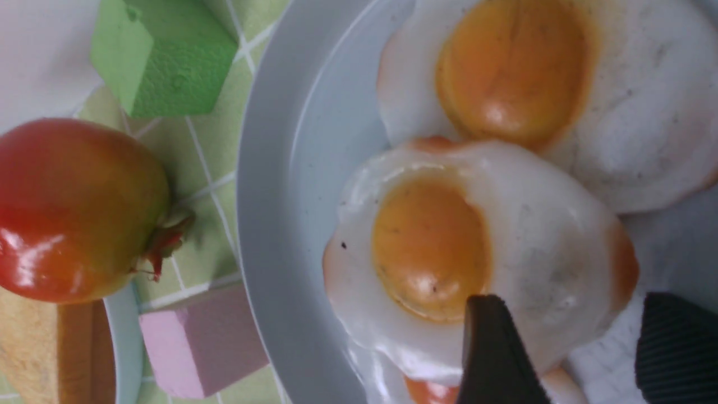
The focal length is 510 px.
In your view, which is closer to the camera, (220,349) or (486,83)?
(486,83)

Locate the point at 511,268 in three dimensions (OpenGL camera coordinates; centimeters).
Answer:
(3.5, -1.4, -12.5)

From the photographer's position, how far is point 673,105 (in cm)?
11.3

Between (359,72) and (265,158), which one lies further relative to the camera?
(265,158)

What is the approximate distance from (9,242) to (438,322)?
0.159m

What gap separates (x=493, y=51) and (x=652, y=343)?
79 millimetres

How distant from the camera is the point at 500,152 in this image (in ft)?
0.415

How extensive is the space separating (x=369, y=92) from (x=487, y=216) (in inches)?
2.26

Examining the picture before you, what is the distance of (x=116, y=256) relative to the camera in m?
0.208

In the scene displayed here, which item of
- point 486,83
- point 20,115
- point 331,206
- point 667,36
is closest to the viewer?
point 667,36

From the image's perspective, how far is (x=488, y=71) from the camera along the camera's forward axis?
131 mm

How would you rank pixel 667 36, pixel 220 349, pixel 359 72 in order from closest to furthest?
pixel 667 36
pixel 359 72
pixel 220 349

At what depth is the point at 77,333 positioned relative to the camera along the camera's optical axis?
11.17 inches

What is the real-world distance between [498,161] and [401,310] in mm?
53

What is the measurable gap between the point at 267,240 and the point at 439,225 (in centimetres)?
8.2

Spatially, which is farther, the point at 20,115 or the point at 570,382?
the point at 20,115

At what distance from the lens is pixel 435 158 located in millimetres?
137

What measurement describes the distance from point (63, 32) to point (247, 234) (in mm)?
119

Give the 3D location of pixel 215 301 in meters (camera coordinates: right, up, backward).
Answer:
(-0.063, -0.037, -0.208)

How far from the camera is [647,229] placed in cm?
12.4

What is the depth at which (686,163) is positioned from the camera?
115 mm

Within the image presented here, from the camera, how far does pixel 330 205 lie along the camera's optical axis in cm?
18.2

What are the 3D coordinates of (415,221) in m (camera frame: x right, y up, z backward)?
(0.012, -0.003, -0.137)
